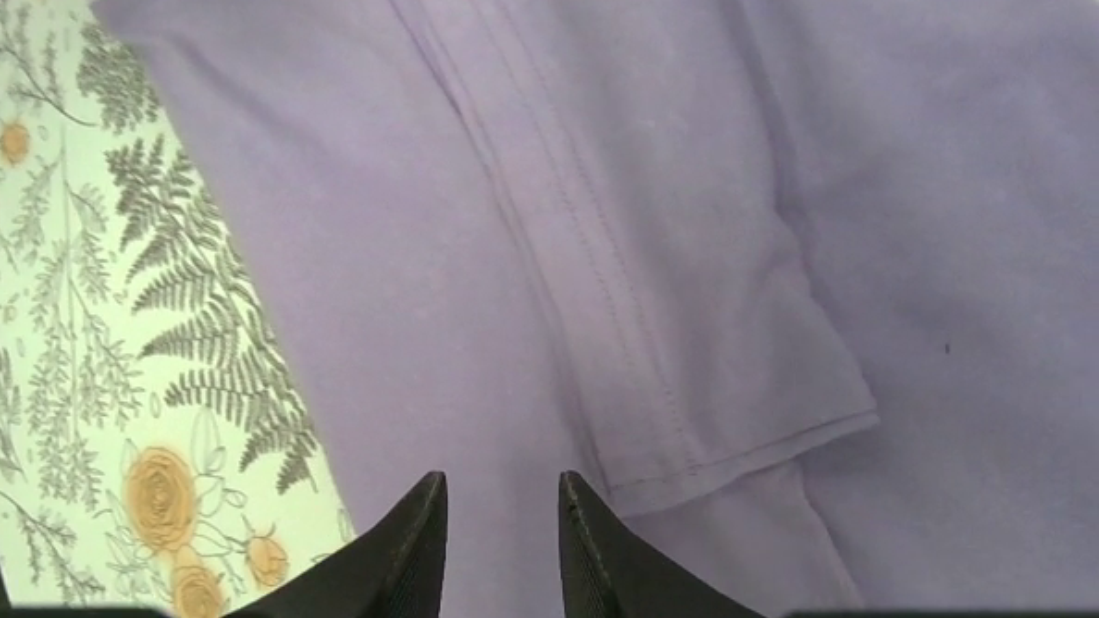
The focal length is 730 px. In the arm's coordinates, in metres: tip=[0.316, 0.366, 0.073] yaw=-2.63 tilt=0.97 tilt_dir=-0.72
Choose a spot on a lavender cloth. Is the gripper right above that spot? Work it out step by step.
Lavender cloth: pixel (583, 206)
Spot straight below the gripper: (588, 470)
Offset right in the image: about 0.001 m
Offset up in the image: about 0.069 m
Image right, in the arm's axes = (cos(yaw), sin(yaw)) = (cos(-2.63), sin(-2.63)) = (-0.872, -0.490)
Image up, in the arm's axes = (-sin(yaw), cos(yaw)) = (0.490, -0.872)
Move = offset right * image right + offset up * image up = 0.001 * (-0.872, -0.490) + 0.069 * (0.490, -0.872) = (0.033, -0.061) m
Target = tip + move = (0.316, 0.366) + (0.033, -0.061) = (0.349, 0.305) m
Distance to move = sqrt(0.033^2 + (-0.061)^2) = 0.069 m
Lined up (within 0.02 m)? 0.069 >= 0.02, so no
